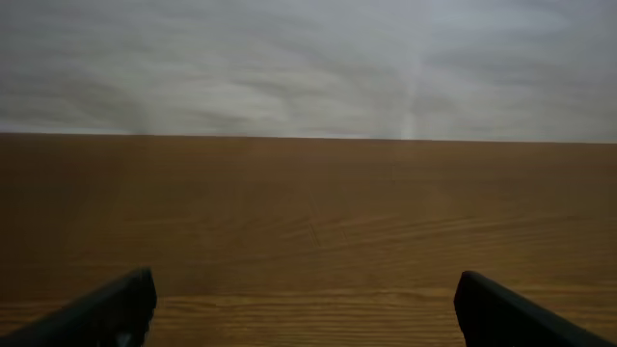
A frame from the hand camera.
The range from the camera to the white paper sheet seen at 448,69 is sixty centimetres.
